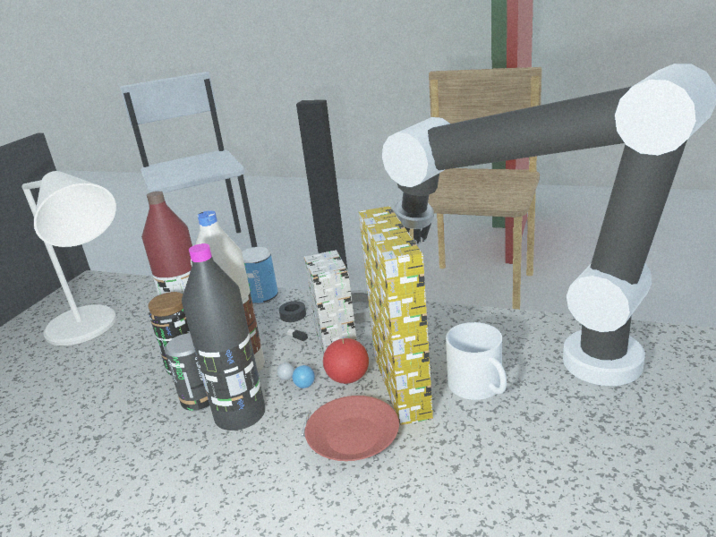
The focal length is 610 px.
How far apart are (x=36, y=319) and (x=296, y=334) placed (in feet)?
2.129

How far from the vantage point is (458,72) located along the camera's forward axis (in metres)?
2.310

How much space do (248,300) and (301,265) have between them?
5.975 ft

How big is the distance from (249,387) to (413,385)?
264 millimetres

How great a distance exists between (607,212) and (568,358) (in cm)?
26.3

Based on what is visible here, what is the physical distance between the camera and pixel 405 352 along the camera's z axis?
0.905 m

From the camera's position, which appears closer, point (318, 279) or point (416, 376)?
point (416, 376)

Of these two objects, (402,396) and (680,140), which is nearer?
(680,140)

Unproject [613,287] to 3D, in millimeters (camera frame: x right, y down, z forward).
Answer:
(385, 29, 919)

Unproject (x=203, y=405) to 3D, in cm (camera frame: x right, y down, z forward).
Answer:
(-26.5, 23.6, 104.5)

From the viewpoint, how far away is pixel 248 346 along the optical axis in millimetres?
960

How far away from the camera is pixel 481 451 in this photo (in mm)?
899

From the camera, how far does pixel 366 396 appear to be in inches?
40.91

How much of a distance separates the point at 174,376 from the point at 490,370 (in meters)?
0.523

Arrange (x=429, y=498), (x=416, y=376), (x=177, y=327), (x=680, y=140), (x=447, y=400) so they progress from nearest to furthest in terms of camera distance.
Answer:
(x=680, y=140), (x=429, y=498), (x=416, y=376), (x=447, y=400), (x=177, y=327)

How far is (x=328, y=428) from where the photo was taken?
0.970 m

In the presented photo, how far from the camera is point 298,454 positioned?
36.73 inches

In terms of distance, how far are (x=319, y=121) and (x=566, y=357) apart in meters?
1.672

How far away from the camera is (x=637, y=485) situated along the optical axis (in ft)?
2.675

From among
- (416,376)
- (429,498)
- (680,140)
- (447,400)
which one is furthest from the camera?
(447,400)

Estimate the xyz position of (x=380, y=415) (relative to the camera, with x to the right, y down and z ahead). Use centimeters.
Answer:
(3.6, 23.5, 97.4)

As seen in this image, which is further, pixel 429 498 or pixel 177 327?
pixel 177 327

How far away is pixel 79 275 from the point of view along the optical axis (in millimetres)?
1598
